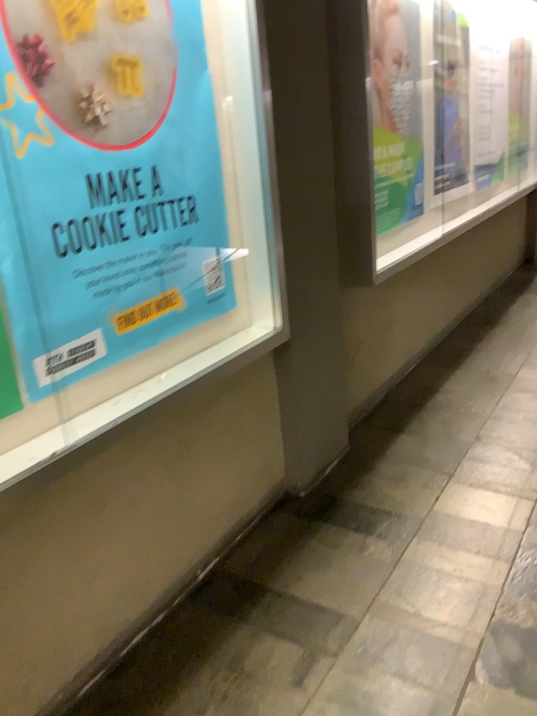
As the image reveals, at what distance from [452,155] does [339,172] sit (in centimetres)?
171

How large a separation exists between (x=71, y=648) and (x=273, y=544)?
82cm

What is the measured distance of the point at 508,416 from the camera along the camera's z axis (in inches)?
120

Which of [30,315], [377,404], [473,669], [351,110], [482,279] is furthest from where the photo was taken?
[482,279]

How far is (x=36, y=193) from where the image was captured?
1398 millimetres

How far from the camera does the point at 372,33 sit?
2603mm

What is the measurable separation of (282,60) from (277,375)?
3.69 ft

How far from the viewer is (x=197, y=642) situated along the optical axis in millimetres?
1885

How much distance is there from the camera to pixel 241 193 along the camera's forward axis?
2013 millimetres

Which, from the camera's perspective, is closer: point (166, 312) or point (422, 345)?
point (166, 312)

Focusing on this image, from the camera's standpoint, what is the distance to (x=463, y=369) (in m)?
3.74

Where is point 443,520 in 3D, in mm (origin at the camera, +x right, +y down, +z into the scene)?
(652, 606, 2362)

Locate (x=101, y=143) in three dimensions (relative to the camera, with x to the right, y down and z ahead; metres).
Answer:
(-0.41, -0.53, 1.55)

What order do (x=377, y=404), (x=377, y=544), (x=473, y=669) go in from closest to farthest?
(x=473, y=669)
(x=377, y=544)
(x=377, y=404)

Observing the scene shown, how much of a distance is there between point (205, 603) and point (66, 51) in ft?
5.35

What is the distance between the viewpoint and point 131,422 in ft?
5.95

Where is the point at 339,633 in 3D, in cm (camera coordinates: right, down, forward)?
(21, 81, 187)

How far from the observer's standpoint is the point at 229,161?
1.97 meters

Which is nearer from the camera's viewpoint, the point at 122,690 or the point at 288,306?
the point at 122,690

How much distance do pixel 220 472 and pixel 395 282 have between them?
1.71 meters

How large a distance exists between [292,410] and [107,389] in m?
0.98

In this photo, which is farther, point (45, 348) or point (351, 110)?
point (351, 110)

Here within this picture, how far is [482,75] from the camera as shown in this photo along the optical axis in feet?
13.6
